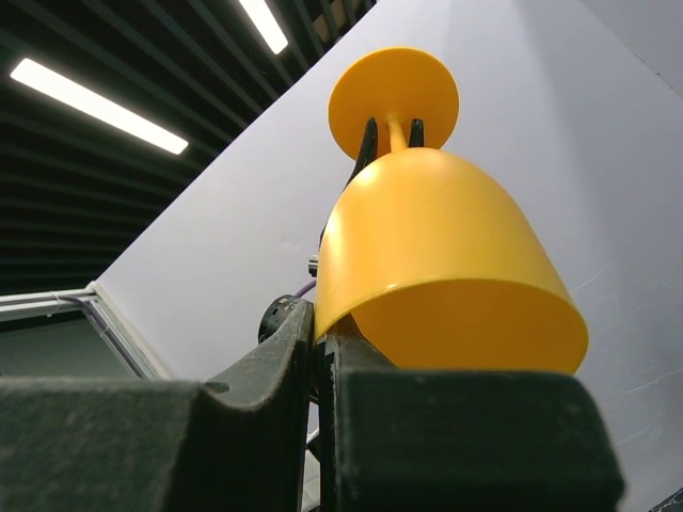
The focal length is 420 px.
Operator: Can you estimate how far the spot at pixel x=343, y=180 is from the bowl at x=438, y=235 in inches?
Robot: 26.8
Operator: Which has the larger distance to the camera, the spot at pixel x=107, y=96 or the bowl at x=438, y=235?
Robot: spot at pixel x=107, y=96
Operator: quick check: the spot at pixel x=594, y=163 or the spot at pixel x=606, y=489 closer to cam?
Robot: spot at pixel x=606, y=489
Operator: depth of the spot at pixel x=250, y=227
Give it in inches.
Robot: 32.1
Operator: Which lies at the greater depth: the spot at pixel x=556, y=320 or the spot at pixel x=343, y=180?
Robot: spot at pixel x=343, y=180
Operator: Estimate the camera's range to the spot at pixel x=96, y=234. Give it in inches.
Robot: 111.6
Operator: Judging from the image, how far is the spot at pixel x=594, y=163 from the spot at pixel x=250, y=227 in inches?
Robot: 24.4
